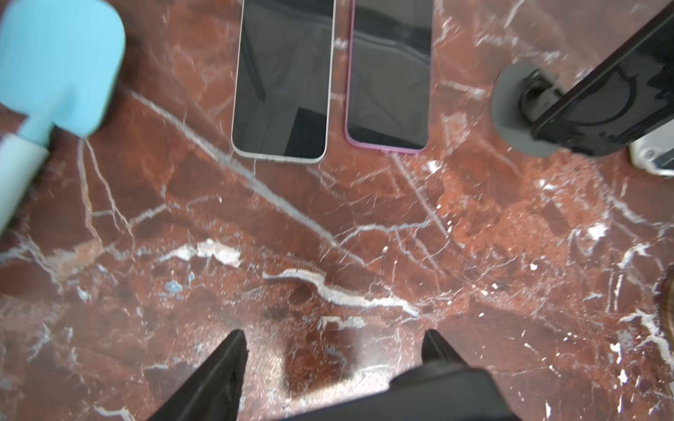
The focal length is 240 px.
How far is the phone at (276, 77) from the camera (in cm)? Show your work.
Physical size ≈ 7.1 cm
Edges: (237, 75), (330, 82)
Size in pixels = √((330 - 237)² + (82 - 75)²) = 93 px
Depth = focal length · physical size / size in pixels = 240 · 7.1 / 93 = 18.3 cm
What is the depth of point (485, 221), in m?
0.21
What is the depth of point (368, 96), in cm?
19.4
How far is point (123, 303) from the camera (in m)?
0.16
